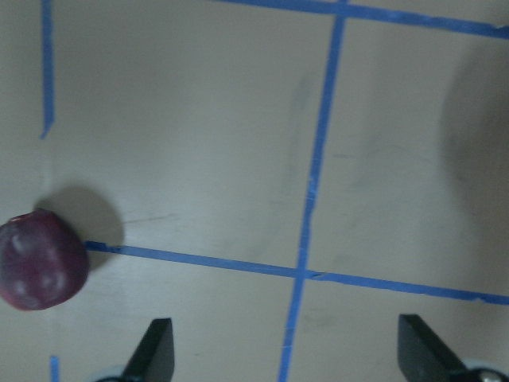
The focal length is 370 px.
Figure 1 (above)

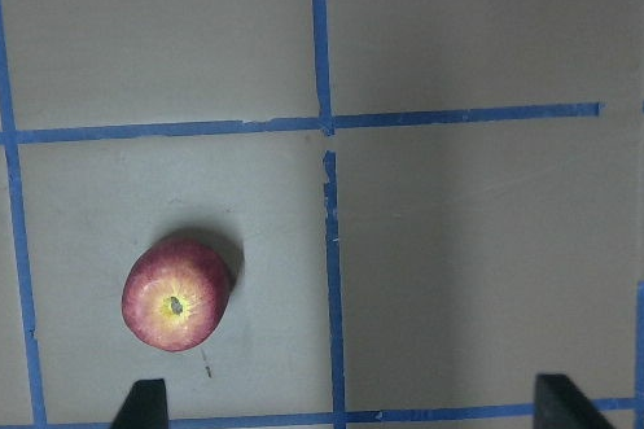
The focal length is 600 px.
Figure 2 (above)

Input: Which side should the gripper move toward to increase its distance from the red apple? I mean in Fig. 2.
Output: Right
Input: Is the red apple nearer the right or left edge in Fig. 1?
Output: Left
